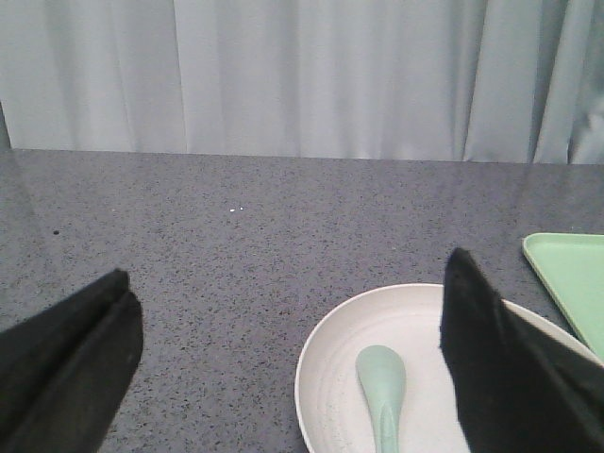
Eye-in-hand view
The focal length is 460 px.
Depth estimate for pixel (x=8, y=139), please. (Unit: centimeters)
About 75.4 centimeters from the camera.

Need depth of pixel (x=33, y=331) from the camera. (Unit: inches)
Estimated at 2.8 inches.

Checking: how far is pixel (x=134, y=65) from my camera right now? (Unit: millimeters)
Close to 688 millimeters.

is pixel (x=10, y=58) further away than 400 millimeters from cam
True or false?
true

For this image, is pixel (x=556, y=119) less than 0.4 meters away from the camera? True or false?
false

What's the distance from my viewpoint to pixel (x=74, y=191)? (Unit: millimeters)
Looks like 631 millimeters.

